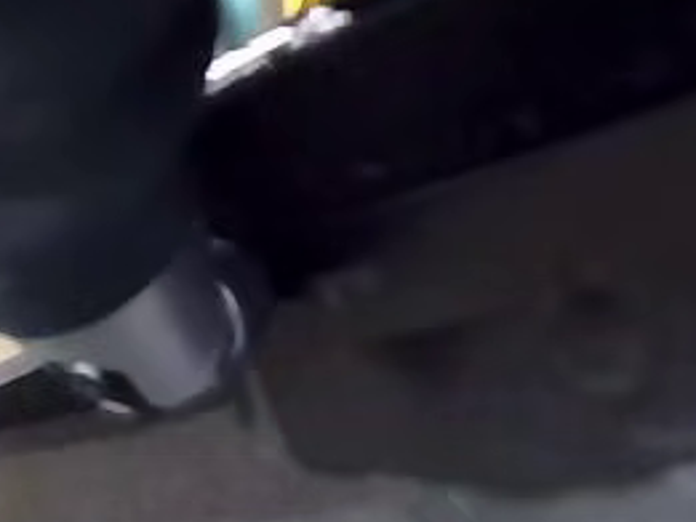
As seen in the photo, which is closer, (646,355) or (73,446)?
(646,355)

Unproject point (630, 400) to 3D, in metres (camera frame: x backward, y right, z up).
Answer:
(-0.085, 0.027, -0.013)

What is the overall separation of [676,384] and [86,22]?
0.204ft

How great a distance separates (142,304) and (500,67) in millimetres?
45

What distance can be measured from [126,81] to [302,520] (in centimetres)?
6.0

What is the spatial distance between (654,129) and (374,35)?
3.0cm

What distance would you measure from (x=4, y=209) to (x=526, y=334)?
5.4 cm

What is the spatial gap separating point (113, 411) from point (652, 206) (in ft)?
0.248

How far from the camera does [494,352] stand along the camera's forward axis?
9.3 centimetres

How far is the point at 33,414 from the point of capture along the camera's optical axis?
12.6 centimetres

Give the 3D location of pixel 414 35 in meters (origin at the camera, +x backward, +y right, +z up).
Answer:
(-0.087, 0.007, 0.023)

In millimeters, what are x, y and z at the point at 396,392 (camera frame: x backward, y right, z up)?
(-98, 5, -15)

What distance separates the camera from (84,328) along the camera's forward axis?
0.085m

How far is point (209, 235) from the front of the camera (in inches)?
4.03

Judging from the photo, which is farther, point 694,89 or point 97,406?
point 97,406

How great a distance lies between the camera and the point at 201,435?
110 mm

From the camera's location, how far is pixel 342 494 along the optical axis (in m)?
0.099

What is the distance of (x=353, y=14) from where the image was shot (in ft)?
0.282

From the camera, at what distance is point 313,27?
0.088 metres

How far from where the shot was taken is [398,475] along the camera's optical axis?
96 millimetres
